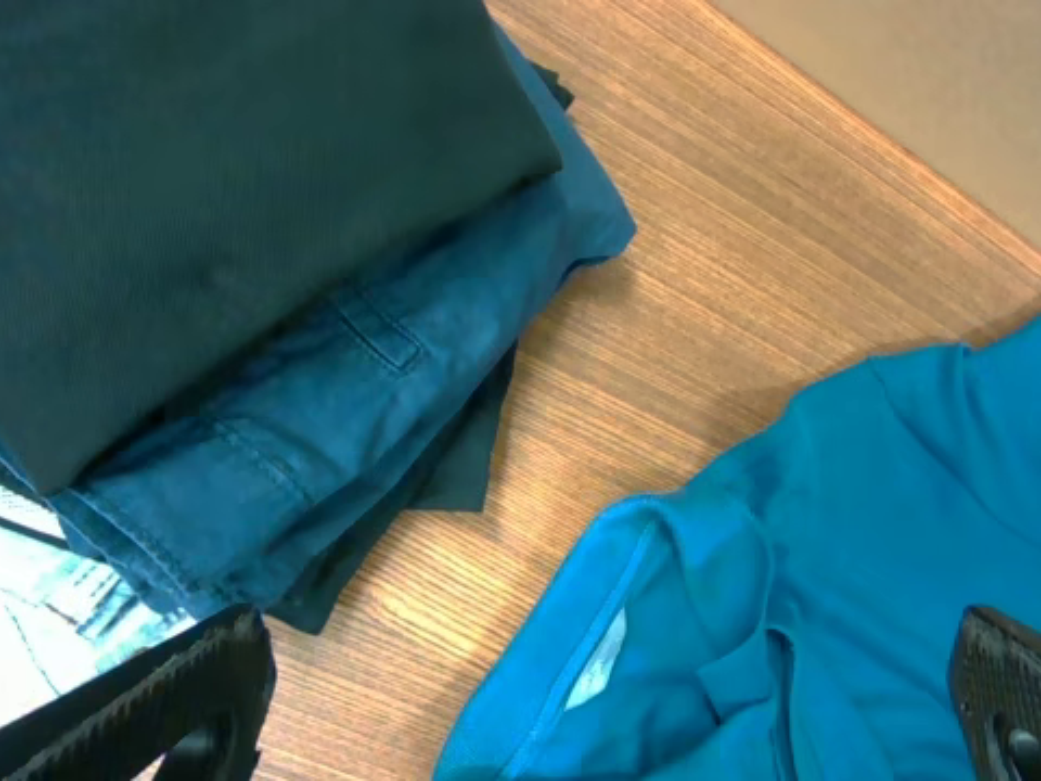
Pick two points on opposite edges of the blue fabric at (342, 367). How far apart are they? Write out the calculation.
True size: about 22.4 cm
Opposite edges: (133, 583), (574, 131)
Size in pixels = sqrt((574 - 133)^2 + (583 - 131)^2) = 631 px
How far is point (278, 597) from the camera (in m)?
0.226
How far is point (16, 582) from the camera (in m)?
0.221
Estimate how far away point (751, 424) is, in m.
0.369
